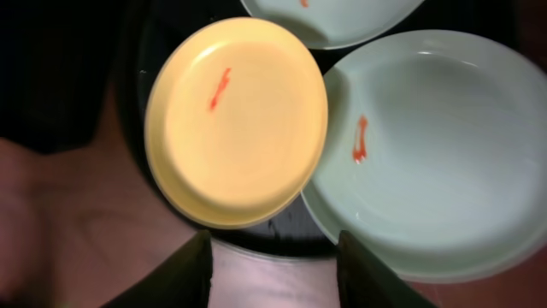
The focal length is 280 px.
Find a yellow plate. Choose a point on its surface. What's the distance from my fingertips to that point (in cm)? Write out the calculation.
Where the fingertips would meet: at (270, 254), depth ≈ 9.5 cm
Yellow plate: at (236, 112), depth ≈ 25.9 cm
Forward = object depth − fingertip depth = 25.9 − 9.5 = 16.4 cm
Right of the fingertips ≈ -3.2 cm
Down from the fingertips ≈ -7.2 cm
Distance = √(forward² + right² + down²) = √(16.4² + (-3.2)² + (-7.2)²) = 18.2 cm
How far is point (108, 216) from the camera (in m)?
0.324
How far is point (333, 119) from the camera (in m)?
0.242
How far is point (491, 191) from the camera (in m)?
0.201
